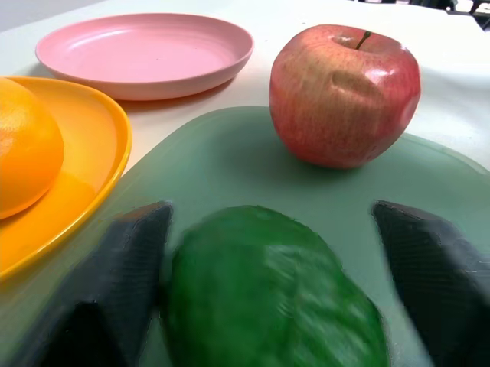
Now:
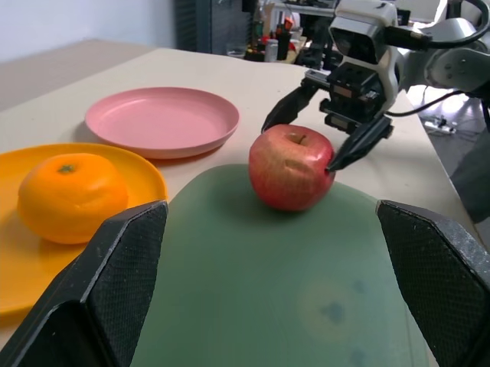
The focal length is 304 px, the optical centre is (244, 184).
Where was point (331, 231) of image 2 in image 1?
[403, 201]
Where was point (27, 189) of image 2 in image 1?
out of view
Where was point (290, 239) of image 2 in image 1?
[336, 215]
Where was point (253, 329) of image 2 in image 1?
out of view
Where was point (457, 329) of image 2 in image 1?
on the gripper
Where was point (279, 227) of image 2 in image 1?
[317, 195]
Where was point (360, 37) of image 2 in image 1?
out of view
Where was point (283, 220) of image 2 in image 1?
[322, 184]
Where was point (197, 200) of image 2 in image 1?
[187, 154]
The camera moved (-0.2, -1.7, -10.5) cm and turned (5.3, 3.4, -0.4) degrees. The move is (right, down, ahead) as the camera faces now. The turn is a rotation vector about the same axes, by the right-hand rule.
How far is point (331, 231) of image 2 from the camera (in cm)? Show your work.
Same point in image 1: (403, 201)
Lens distortion: small
Corrected for the turn = (403, 201) rotated by (-5.3, -3.4, 0.4) degrees = (382, 230)
Shift in x = 382 − 331 = 51 px
Pixels from centre = 382 − 244 = 138 px
Depth = (focal length × move right − pixels from centre × move ahead) ÷ shift = (304 × (-0.2) − 138 × (-10.5)) ÷ 51 = (-60.8 − (-1449)) ÷ 51 = 1388.2 ÷ 51 = 27.2 cm
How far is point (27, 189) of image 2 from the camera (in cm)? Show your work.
Same point in image 1: out of view, so can't triangulate
Estimated depth ≈ 20.4 cm
